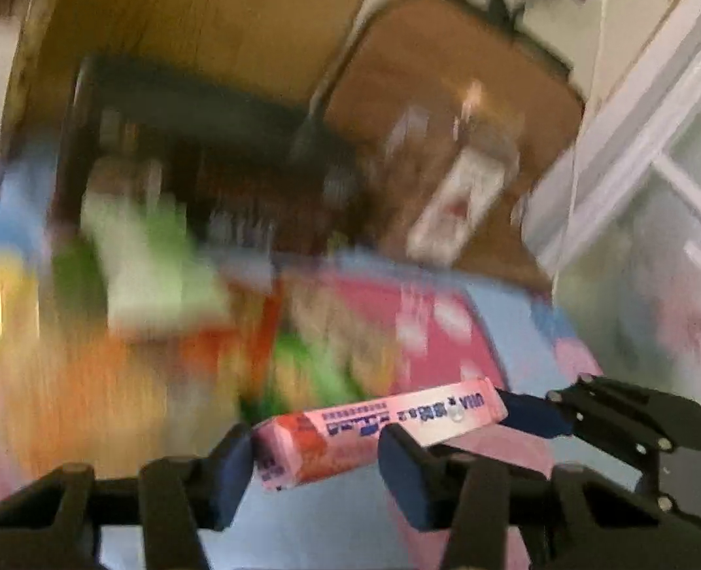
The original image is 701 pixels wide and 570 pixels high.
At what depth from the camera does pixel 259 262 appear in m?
0.329

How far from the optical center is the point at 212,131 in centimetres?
26.2

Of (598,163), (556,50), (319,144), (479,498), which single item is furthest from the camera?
(598,163)

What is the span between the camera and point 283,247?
345 mm

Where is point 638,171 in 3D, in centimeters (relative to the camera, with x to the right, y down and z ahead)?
(39.8, -16.3, 57.4)

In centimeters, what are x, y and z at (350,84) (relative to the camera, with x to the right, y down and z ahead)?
(0.2, -20.0, 45.7)

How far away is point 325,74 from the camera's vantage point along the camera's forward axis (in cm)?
45.3

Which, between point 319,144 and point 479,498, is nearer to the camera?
point 479,498

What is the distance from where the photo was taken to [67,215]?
0.818 feet

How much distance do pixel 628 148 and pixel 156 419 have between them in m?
0.668

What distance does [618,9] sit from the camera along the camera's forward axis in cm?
49.8

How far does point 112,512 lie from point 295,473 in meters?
0.061

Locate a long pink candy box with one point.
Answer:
(379, 422)

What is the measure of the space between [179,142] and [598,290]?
0.592 m

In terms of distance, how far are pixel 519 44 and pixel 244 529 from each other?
21.20 inches

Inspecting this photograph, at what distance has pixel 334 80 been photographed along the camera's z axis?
454 mm

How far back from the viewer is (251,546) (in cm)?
17.8

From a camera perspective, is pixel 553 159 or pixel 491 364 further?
pixel 553 159
